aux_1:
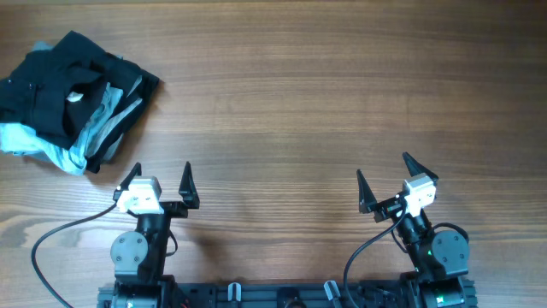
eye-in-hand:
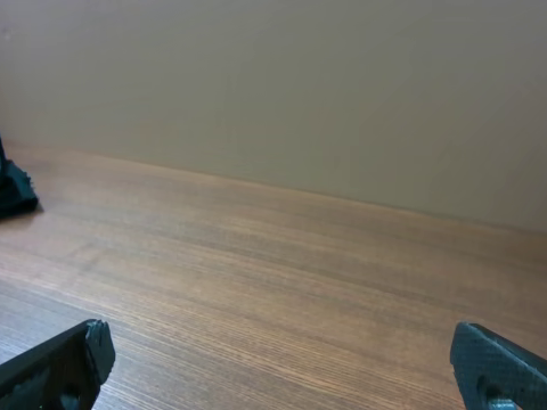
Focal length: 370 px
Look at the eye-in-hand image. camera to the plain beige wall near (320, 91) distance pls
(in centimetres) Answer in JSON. {"answer_cm": 57.8}
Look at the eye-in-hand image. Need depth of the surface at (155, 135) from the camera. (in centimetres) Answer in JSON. {"answer_cm": 73.0}
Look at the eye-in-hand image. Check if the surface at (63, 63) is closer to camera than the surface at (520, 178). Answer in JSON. {"answer": false}
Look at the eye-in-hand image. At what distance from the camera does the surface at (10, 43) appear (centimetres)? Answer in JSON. {"answer_cm": 76.7}
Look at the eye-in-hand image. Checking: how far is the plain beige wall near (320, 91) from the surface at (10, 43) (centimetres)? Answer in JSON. {"answer_cm": 66.2}
